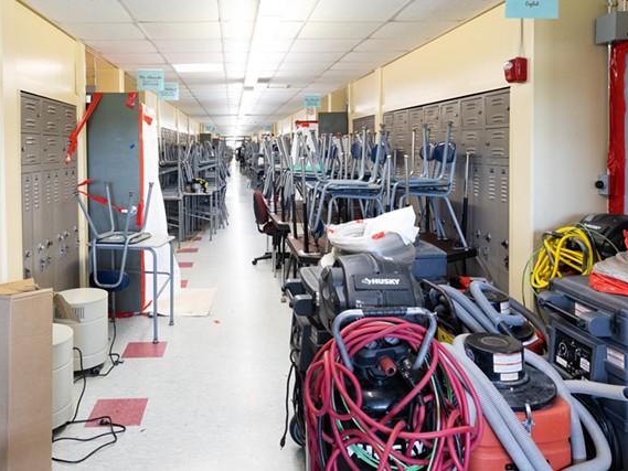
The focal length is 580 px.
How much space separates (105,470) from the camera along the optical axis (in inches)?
97.2

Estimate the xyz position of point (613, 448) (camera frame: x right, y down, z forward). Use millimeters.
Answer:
(1038, 739, 2007)

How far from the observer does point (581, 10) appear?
3.88 metres

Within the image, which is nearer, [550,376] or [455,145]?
[550,376]

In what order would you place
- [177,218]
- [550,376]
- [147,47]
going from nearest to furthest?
[550,376]
[147,47]
[177,218]

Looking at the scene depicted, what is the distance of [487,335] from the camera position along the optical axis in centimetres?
194

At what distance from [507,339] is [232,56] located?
586 cm

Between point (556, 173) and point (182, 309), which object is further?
point (182, 309)

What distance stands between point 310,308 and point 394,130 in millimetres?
5382

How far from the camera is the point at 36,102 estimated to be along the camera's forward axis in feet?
12.8

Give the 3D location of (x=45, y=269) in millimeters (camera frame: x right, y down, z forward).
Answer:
(-1874, 239, 4045)

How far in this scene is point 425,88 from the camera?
6065mm

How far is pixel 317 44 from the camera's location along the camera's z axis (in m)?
6.14

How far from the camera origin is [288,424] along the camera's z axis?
9.05 feet

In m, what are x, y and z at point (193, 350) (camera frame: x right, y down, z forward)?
(-0.83, 0.79, 4.00)

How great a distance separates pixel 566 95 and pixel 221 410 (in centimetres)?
304

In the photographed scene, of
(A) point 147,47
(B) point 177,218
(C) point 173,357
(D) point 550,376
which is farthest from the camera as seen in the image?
(B) point 177,218

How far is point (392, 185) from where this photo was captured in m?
4.78

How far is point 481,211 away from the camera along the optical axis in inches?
190

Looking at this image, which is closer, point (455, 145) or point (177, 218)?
point (455, 145)

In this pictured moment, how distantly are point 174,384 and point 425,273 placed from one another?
1.61 m

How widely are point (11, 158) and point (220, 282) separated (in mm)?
2843

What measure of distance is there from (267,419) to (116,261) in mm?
2441
